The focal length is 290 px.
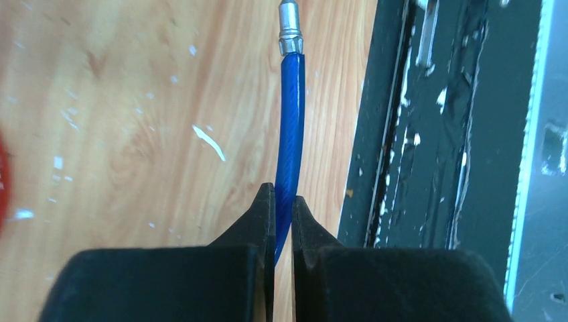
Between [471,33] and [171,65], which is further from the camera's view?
[471,33]

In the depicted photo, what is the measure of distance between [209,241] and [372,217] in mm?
129

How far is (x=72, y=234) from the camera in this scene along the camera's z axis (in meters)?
0.203

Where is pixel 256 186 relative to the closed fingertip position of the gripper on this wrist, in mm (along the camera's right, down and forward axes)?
(-24, -1, 72)

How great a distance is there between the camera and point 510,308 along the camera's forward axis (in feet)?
0.786

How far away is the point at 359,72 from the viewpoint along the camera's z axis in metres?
0.237

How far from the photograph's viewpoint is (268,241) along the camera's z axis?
0.284ft

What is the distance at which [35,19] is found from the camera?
8.15 inches

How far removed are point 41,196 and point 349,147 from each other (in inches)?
8.98

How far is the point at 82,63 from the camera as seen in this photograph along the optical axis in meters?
0.209

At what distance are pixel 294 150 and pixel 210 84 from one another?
0.117 metres

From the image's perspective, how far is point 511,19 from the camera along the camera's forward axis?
0.254 metres

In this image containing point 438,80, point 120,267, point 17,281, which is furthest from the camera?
point 438,80

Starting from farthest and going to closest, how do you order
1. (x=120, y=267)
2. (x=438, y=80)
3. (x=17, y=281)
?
1. (x=438, y=80)
2. (x=17, y=281)
3. (x=120, y=267)

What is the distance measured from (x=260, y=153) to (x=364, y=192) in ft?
0.295

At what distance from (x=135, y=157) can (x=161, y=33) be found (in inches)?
3.77

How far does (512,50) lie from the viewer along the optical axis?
0.253 meters

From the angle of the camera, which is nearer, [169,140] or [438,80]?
[169,140]

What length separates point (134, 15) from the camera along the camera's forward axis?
21.6 cm

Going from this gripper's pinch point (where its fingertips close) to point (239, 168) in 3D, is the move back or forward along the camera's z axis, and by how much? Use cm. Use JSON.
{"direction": "forward", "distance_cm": 7.1}

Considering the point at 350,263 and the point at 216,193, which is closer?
the point at 350,263

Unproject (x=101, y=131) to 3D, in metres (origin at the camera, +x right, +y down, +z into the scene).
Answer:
(-0.137, -0.023, 0.209)

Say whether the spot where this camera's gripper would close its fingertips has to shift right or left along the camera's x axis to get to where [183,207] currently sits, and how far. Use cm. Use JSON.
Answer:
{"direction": "left", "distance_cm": 7.8}

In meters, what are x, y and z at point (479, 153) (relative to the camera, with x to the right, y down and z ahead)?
(0.162, -0.009, 0.244)

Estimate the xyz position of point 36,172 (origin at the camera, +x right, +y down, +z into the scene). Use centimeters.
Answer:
(-17.8, 0.6, 20.2)

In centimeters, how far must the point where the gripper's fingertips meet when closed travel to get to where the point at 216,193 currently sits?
8.7

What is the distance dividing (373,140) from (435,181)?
6.3cm
